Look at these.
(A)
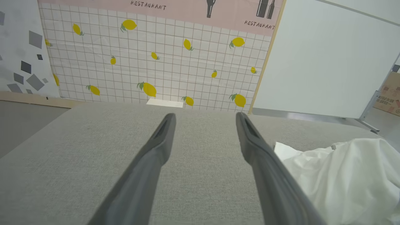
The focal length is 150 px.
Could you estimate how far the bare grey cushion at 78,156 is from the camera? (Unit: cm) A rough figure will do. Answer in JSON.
{"answer_cm": 27}
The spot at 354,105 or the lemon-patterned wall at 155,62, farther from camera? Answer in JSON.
{"answer": "spot at 354,105"}
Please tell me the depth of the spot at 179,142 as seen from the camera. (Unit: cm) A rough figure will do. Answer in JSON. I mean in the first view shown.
{"answer_cm": 33}
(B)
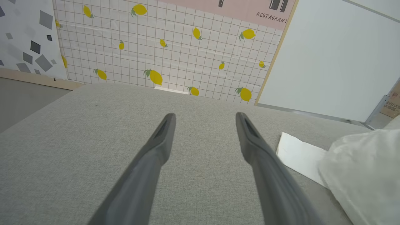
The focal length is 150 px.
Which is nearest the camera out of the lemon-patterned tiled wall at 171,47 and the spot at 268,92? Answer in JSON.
{"answer": "lemon-patterned tiled wall at 171,47"}
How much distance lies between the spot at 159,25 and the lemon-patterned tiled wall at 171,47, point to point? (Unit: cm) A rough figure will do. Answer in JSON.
{"answer_cm": 12}
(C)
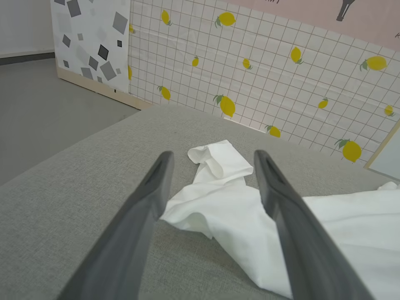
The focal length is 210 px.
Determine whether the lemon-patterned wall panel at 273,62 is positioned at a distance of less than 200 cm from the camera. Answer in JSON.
{"answer": true}
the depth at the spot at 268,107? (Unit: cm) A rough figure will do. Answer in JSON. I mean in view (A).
{"answer_cm": 124}
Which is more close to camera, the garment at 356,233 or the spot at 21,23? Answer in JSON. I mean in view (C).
{"answer": "garment at 356,233"}
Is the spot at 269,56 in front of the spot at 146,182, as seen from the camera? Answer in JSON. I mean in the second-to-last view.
{"answer": false}
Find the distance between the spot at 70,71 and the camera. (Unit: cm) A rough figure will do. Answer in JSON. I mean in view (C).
{"answer_cm": 124}
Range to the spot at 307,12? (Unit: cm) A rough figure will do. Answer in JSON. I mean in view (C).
{"answer_cm": 71}
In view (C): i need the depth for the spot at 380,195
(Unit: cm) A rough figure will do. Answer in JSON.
{"answer_cm": 29}
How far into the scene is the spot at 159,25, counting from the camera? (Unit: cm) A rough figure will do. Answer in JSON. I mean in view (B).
{"answer_cm": 82}
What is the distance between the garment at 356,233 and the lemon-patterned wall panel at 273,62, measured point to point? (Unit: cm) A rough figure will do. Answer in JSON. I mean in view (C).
{"answer_cm": 75}
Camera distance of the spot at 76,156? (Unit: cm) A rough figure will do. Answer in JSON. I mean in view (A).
{"answer_cm": 27}
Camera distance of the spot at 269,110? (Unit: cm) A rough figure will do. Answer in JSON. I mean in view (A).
{"answer_cm": 126}
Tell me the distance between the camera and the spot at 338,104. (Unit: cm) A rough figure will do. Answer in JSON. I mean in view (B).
{"answer_cm": 122}
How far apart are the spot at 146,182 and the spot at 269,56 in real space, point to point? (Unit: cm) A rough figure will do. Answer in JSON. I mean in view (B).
{"answer_cm": 99}
